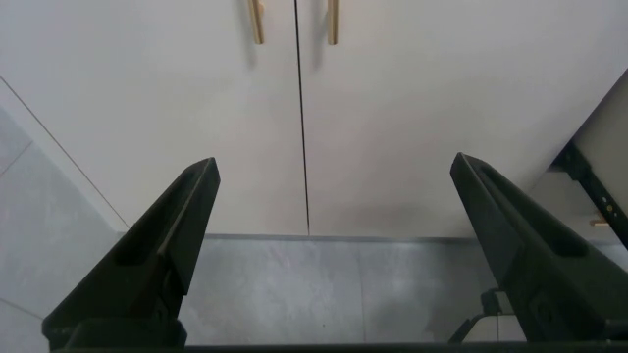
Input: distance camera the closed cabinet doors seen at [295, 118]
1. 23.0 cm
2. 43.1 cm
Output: 2.
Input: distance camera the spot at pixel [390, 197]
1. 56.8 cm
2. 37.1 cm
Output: 1.
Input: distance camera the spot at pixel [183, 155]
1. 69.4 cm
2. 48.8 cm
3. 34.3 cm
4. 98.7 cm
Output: 2.
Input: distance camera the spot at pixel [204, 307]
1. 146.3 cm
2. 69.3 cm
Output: 2.
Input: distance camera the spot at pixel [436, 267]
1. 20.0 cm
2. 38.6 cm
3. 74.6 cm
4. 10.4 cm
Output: 3.
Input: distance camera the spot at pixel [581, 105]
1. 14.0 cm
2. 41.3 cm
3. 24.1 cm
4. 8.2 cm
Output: 2.
